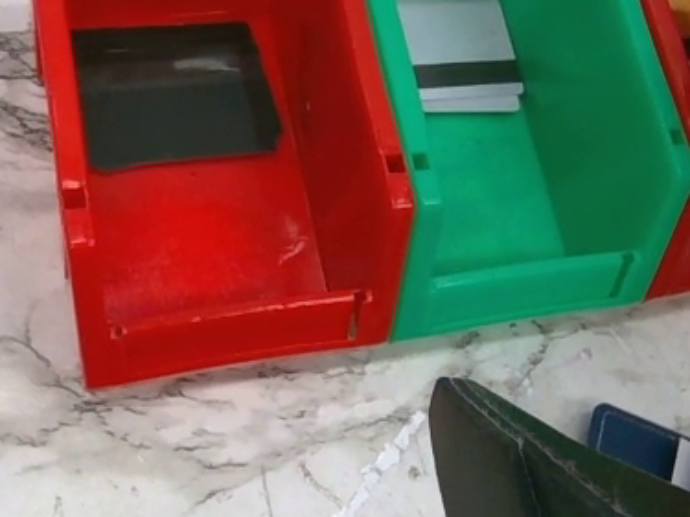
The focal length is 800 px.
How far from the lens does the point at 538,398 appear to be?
0.37 meters

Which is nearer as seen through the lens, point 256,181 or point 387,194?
point 387,194

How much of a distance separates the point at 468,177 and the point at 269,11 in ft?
0.39

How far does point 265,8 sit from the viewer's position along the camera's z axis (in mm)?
365

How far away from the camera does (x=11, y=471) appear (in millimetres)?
287

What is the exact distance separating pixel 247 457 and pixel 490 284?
120 millimetres

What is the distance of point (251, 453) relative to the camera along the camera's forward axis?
32.0 centimetres

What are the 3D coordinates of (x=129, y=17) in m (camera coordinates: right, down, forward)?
(-0.095, -0.106, 0.345)

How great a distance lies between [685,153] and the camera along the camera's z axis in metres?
0.33

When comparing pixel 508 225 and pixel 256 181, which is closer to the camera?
pixel 256 181

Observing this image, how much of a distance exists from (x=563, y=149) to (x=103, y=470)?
25.0 cm

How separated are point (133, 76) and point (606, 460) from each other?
11.44 inches

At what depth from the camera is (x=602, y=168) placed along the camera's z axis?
14.30 inches

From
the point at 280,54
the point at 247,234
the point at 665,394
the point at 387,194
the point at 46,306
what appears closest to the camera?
the point at 387,194

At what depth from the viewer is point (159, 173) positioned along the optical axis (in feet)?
1.11

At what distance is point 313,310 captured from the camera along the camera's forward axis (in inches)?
11.81

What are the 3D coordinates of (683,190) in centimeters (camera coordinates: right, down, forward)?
(13.1, -2.6, 33.2)

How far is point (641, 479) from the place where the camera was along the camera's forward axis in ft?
0.33

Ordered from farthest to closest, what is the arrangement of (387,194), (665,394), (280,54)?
1. (665,394)
2. (280,54)
3. (387,194)

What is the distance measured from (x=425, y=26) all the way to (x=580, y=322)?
0.523 feet

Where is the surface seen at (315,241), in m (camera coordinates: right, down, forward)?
(-0.014, -0.007, 0.355)

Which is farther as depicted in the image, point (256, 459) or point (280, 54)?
point (280, 54)

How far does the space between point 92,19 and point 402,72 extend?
140 mm
